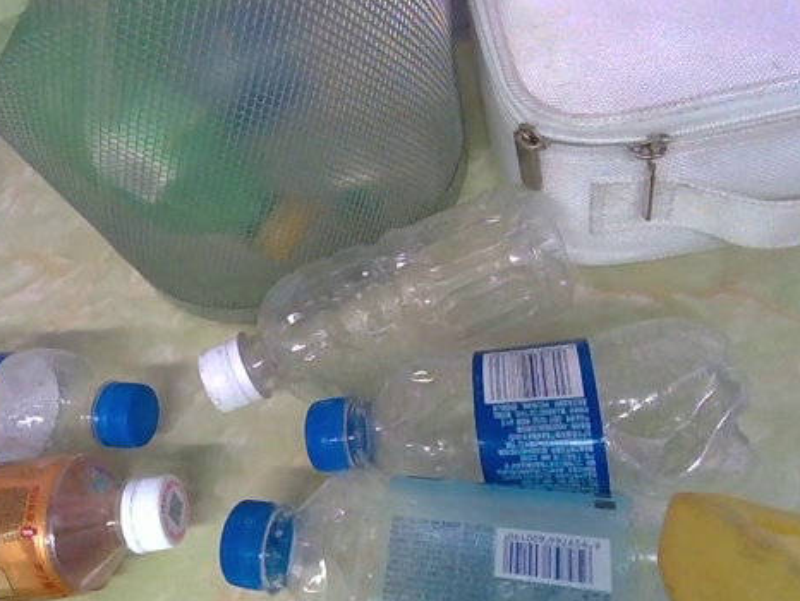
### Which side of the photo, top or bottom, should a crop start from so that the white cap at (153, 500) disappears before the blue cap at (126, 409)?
bottom

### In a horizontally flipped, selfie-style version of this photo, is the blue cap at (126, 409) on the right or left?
right

